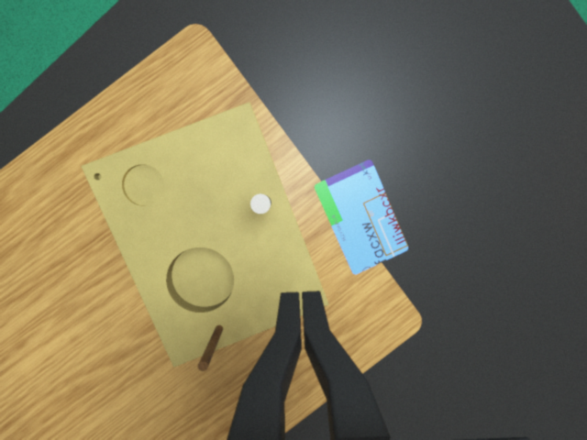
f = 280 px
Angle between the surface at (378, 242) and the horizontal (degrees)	0
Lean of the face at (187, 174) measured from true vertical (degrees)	90
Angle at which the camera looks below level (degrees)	84
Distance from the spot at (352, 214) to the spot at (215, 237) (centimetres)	11
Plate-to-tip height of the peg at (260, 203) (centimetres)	4
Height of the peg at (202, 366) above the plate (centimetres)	5
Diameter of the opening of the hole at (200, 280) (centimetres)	5
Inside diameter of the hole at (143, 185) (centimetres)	3
